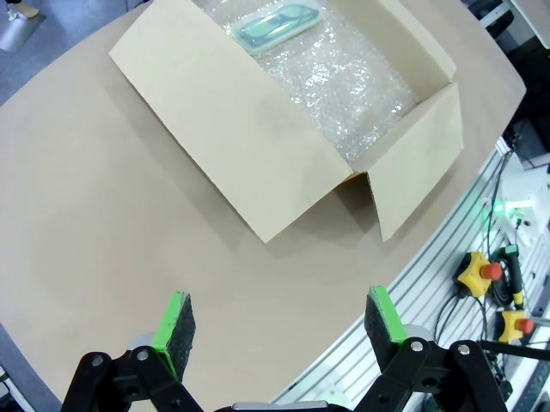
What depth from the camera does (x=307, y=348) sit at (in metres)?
0.389

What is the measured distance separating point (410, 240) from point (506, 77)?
0.578m

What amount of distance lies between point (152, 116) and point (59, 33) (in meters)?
1.541

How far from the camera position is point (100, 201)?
355 mm

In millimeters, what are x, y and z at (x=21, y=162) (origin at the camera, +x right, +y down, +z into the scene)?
(-354, -67, 332)

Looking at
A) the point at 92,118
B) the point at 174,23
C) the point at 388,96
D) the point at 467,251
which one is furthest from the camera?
the point at 467,251

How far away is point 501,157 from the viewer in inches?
29.12

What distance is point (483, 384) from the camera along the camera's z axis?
0.223 feet

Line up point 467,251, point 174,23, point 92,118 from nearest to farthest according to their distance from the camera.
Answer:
point 174,23, point 92,118, point 467,251

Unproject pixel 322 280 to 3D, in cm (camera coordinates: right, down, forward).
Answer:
(6.5, 9.3, 40.7)

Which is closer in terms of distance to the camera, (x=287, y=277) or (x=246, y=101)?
(x=246, y=101)

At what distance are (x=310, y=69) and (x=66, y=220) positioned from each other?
405 mm

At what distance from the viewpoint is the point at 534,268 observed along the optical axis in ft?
2.372

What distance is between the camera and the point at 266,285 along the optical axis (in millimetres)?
390

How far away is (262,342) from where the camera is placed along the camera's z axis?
1.239ft

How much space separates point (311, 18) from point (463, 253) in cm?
61.0

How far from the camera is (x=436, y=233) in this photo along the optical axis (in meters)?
0.637

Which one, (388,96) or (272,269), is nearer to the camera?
(272,269)

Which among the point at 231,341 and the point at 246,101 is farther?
the point at 231,341

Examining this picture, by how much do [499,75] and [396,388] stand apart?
0.840m

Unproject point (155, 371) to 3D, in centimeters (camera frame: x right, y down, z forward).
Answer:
(-3.7, 5.0, 8.4)

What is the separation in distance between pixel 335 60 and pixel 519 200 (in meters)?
0.626

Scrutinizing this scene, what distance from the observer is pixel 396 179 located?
355 mm
